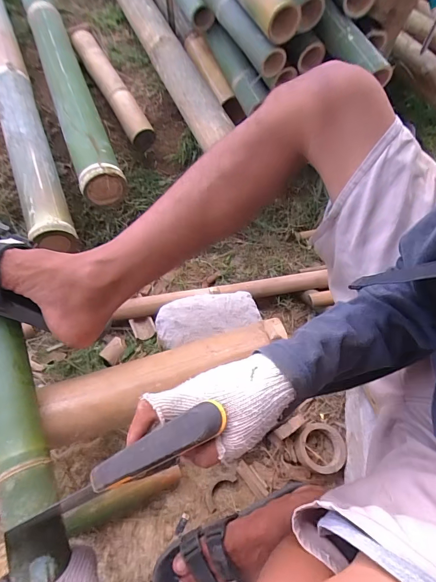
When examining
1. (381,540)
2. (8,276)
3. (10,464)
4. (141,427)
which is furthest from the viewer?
(8,276)

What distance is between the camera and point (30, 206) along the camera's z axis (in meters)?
0.60

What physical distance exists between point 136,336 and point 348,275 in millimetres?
419

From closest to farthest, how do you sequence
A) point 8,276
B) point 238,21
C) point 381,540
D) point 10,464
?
point 381,540, point 10,464, point 8,276, point 238,21

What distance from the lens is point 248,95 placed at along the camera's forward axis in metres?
0.75

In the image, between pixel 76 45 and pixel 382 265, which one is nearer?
pixel 382 265

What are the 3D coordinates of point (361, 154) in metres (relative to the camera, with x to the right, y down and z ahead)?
(0.186, -0.177, 0.460)

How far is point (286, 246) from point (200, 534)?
0.59 metres

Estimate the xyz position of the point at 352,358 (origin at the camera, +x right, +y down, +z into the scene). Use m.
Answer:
(0.127, 0.063, 0.335)

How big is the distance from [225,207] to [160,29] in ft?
2.38

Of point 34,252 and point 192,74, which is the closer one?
point 34,252

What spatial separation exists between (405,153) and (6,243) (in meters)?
0.51

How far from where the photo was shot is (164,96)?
3.026 ft

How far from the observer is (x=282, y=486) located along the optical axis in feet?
1.93

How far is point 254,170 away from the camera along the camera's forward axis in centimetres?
43.0

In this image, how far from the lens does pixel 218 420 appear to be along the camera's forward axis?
0.925 feet

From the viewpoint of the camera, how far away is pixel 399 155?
42.0 cm

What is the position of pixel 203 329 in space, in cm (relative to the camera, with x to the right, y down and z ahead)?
(-2.5, 6.9, 62.9)

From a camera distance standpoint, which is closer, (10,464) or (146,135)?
(10,464)

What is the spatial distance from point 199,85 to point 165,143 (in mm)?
164

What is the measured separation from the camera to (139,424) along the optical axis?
0.31 metres

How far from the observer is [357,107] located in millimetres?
418

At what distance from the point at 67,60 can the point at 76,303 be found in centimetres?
67.9
